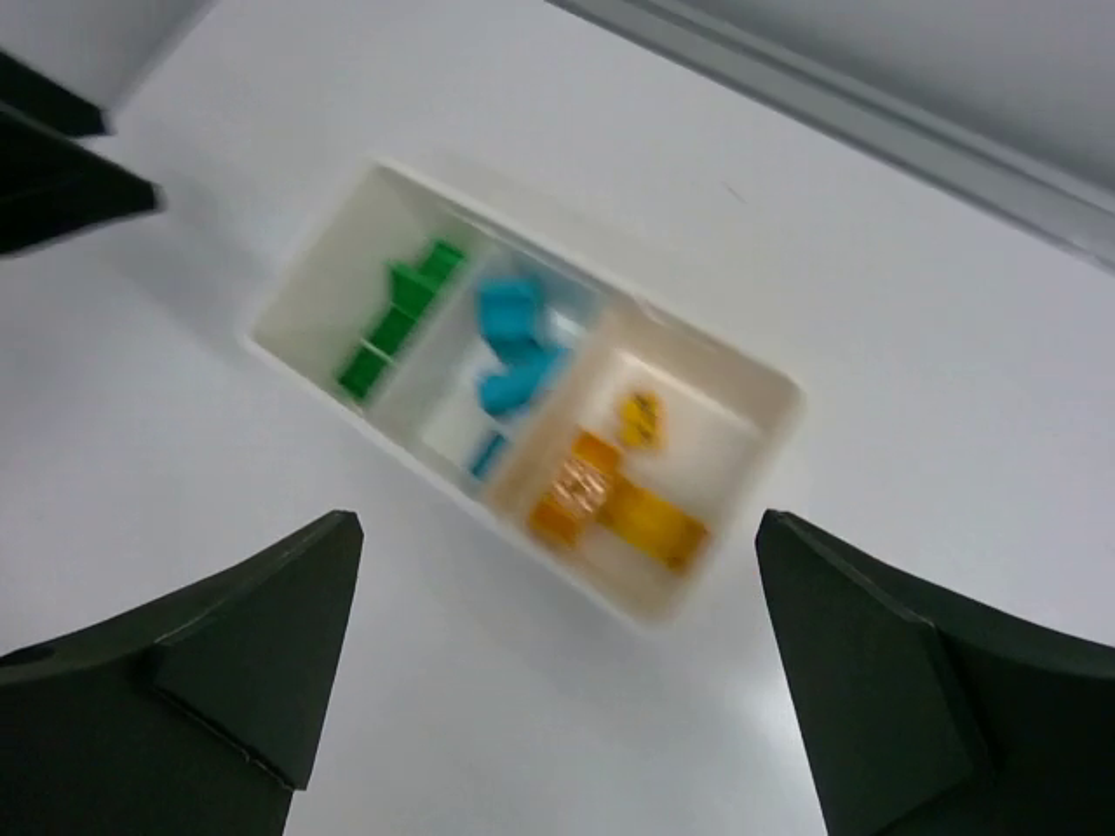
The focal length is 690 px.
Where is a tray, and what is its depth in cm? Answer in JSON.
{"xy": [589, 283], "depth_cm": 37.7}
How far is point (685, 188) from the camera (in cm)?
45.7
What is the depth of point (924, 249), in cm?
41.3
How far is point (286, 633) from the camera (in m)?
0.109
